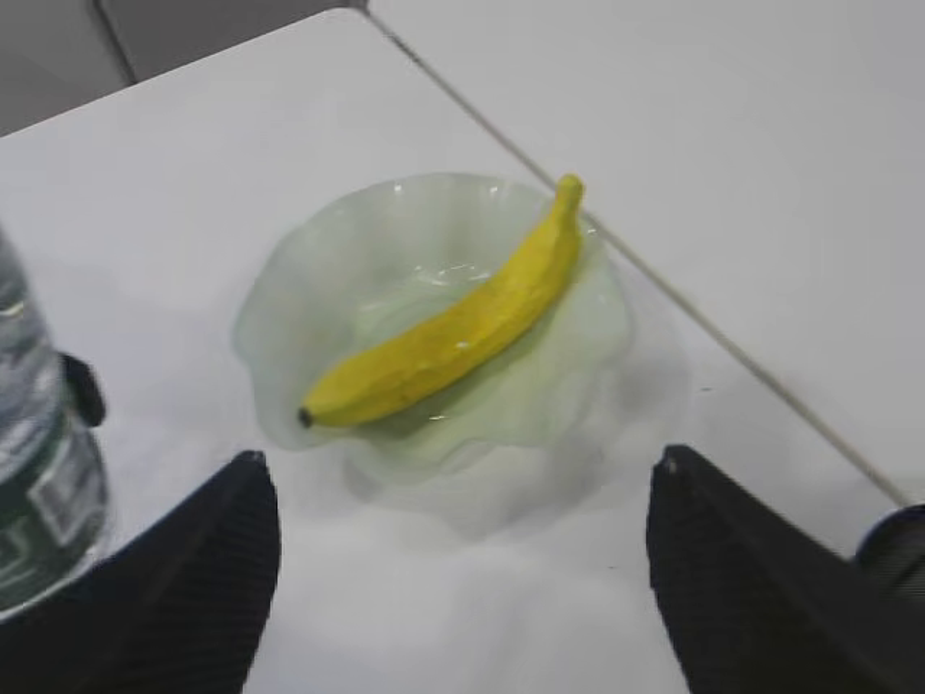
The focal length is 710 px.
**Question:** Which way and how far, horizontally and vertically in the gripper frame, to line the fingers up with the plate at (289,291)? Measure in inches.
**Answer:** left by 4.0 inches and down by 3.8 inches

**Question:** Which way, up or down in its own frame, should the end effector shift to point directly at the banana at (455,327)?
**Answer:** down

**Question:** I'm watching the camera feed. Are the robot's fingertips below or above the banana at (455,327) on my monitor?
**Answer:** below

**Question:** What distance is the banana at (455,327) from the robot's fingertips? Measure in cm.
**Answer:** approx. 30.0 centimeters

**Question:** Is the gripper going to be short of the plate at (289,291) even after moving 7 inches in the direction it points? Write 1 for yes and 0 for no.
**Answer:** 1

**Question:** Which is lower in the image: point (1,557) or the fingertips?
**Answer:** point (1,557)

